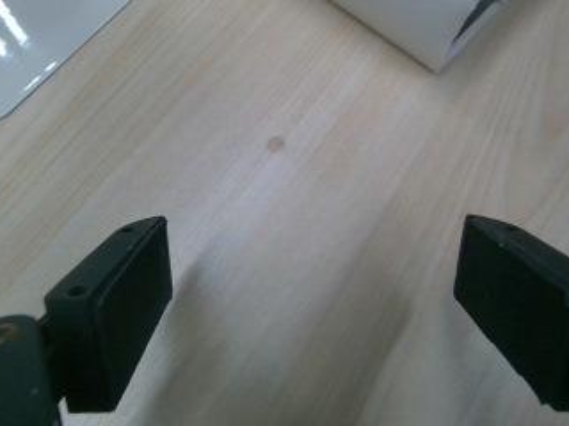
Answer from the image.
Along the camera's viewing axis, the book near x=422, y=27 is fourteen centimetres out.
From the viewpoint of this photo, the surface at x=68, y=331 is six centimetres away.
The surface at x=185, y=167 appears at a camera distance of thirteen centimetres.
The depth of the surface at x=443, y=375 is eleven centimetres.
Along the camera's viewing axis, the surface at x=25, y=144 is thirteen centimetres out.
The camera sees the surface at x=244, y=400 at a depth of ten centimetres.
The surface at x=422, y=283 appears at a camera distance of twelve centimetres.
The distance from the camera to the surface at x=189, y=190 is twelve centimetres.
